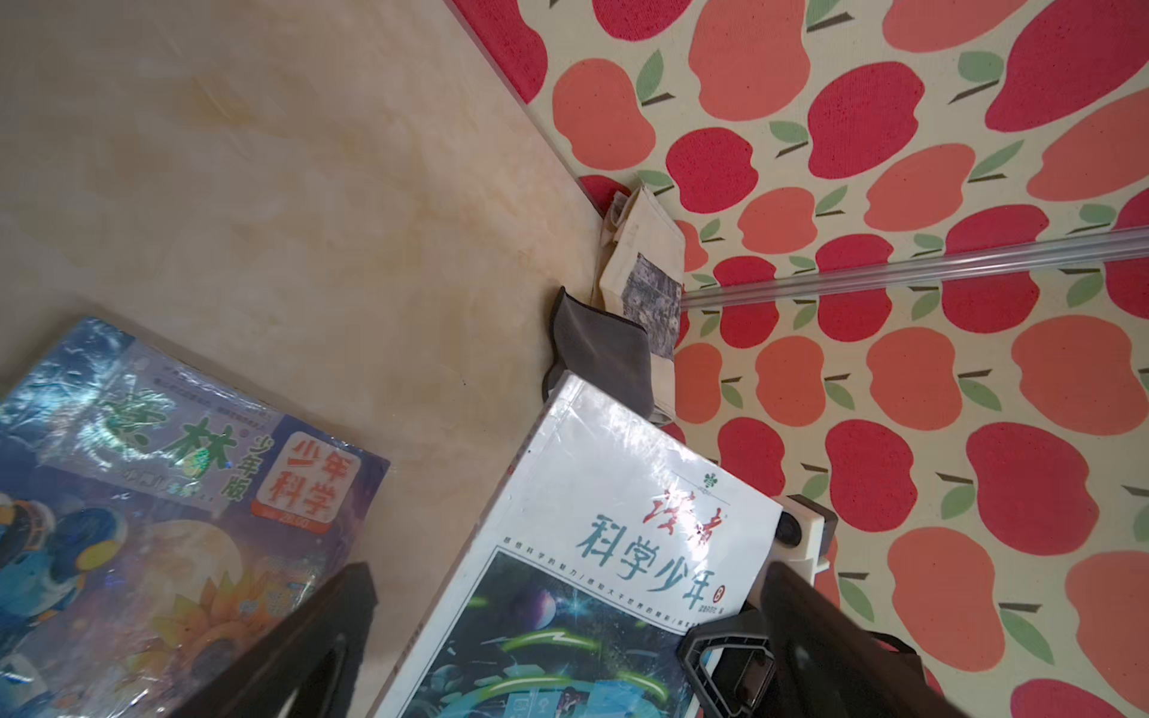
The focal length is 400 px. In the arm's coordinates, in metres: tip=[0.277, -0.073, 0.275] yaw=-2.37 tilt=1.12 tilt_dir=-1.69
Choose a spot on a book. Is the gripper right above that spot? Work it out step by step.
Book: pixel (185, 507)
Where the gripper would land: (187, 483)
Gap right in the image: about 0.000 m
Gap up in the image: about -0.013 m
Image right, in the arm's axes = (cos(yaw), sin(yaw)) = (cos(-2.37), sin(-2.37)) = (-0.717, -0.697)
Image up, in the arm's axes = (-sin(yaw), cos(yaw)) = (0.697, -0.717)
Move = gap right * image right + gap up * image up = 0.000 * (-0.717, -0.697) + (-0.013) * (0.697, -0.717) = (-0.009, 0.009) m
Target = tip + move = (0.277, -0.073) + (-0.009, 0.009) = (0.268, -0.064) m
Distance to move = sqrt((-0.009)^2 + 0.009^2) = 0.013 m
Lined up (within 0.02 m)? 0.013 < 0.02, so yes
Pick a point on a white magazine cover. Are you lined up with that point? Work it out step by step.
White magazine cover: pixel (616, 549)
Where the gripper would land: (187, 483)
Gap right in the image: about 0.088 m
Gap up in the image: about -0.021 m
Image right, in the arm's axes = (cos(yaw), sin(yaw)) = (cos(-2.37), sin(-2.37)) = (-0.717, -0.697)
Image up, in the arm's axes = (-sin(yaw), cos(yaw)) = (0.697, -0.717)
Move = gap right * image right + gap up * image up = 0.088 * (-0.717, -0.697) + (-0.021) * (0.697, -0.717) = (-0.078, -0.046) m
Target = tip + move = (0.277, -0.073) + (-0.078, -0.046) = (0.199, -0.119) m
Distance to move = sqrt((-0.078)^2 + (-0.046)^2) = 0.091 m
Lined up (within 0.02 m)? 0.091 >= 0.02, so no
